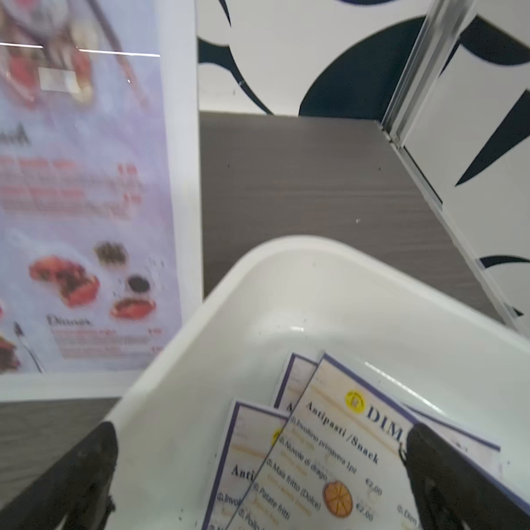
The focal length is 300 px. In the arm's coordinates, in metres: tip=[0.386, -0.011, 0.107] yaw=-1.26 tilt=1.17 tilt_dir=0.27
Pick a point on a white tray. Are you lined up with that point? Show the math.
White tray: at (322, 248)
Spot straight below the gripper: (257, 475)
Error right in the picture ≈ 0.028 m
Error up in the picture ≈ 0.090 m
Picture right, in the arm's axes = (cos(yaw), sin(yaw)) = (cos(-1.26), sin(-1.26)) = (0.306, -0.952)
Picture up, in the arm's axes = (-sin(yaw), cos(yaw)) = (0.952, 0.306)
Move = error right × picture right + error up × picture up = 0.028 × (0.306, -0.952) + 0.090 × (0.952, 0.306) = (0.094, 0.001) m
Goal = tip + move = (0.386, -0.011) + (0.094, 0.001) = (0.480, -0.010) m
Length of the move = √(0.094² + 0.001²) = 0.094 m
Lined up (within 0.02 m)? 0.094 ≥ 0.02, so no
